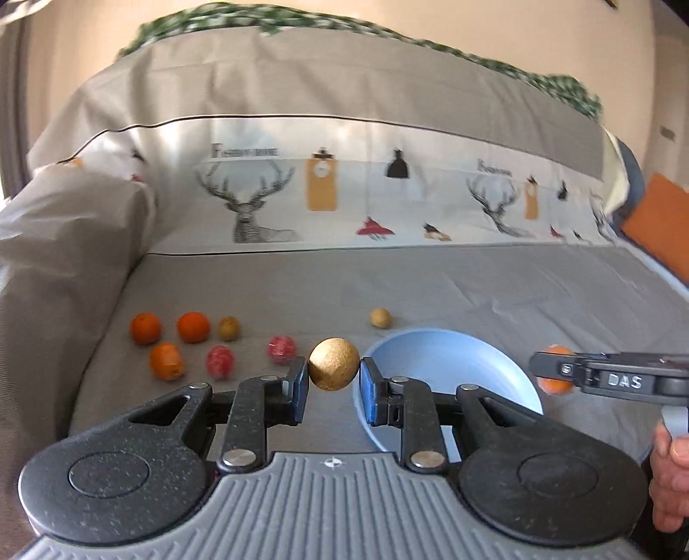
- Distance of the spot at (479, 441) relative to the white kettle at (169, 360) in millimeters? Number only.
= not in frame
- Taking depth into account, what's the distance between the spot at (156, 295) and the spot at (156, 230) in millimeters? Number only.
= 207
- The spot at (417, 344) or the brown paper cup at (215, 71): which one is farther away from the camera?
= no brown paper cup visible
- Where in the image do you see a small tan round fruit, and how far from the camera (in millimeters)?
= (334, 364), 135 millimetres
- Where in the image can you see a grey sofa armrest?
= (65, 259)
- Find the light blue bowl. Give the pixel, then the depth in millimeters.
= (448, 366), 344 millimetres
